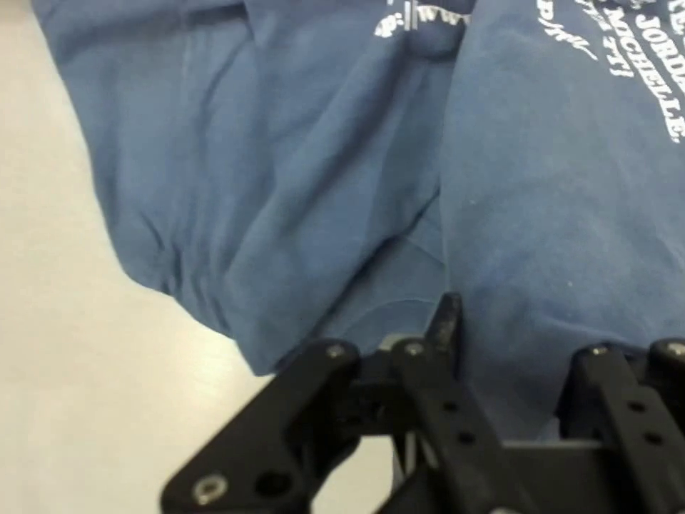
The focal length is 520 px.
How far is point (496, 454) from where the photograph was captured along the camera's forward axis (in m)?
0.083

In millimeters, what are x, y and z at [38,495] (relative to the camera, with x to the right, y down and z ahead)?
(-243, 192, 435)

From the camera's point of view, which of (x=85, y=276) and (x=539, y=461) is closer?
(x=539, y=461)

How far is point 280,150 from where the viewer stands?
0.316 m

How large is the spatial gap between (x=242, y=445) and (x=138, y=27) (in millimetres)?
303

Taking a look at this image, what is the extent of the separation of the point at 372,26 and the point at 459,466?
0.855 feet

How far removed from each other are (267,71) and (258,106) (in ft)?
0.069

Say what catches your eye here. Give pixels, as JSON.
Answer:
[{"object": "shirt", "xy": [577, 215]}]

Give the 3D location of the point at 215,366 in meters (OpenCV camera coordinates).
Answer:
(-0.089, 0.077, 0.375)

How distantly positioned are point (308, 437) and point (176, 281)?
0.269 meters

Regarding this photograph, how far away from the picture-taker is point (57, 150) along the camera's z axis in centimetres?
36.3

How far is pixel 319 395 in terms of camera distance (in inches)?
4.27

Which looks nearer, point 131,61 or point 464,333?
point 464,333

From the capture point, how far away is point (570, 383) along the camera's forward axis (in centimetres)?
10.2

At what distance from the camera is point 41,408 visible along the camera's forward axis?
0.414 meters

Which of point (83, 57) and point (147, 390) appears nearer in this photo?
point (83, 57)

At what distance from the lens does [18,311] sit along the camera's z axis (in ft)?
1.307

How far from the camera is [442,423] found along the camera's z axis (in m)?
0.093
